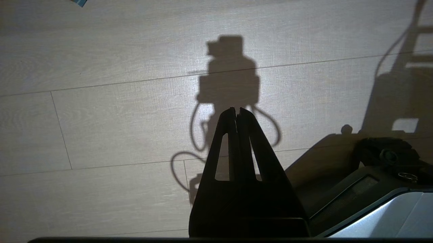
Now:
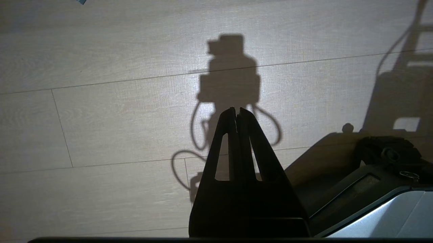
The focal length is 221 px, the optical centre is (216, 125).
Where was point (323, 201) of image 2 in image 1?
[322, 203]
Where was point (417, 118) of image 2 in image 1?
[416, 120]
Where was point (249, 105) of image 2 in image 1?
[248, 106]
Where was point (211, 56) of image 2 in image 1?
[211, 58]
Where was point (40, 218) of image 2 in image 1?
[38, 220]
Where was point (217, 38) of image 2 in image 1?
[216, 40]
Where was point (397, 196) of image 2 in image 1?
[395, 197]
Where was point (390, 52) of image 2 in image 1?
[388, 54]
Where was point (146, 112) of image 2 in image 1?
[146, 114]
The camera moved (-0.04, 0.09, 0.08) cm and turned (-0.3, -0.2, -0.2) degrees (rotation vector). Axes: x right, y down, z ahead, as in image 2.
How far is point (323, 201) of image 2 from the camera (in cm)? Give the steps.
Match in image 1: (322, 203)
Lens distortion: small
With the camera's turn undone = (322, 203) rotated by (0.3, 0.2, 0.2) degrees = (322, 202)
Shift in x = 322 - 323 = -1 px, too small to triangulate
Depth by eye ≈ 35.5 cm
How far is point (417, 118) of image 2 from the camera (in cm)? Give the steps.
Match in image 1: (416, 120)
Lens distortion: small
With the camera's turn undone = (416, 120) rotated by (0.3, 0.2, 0.2) degrees = (417, 120)
Shift in y = 120 - 118 = 2 px, too small to triangulate
Depth by eye ≈ 49.5 cm
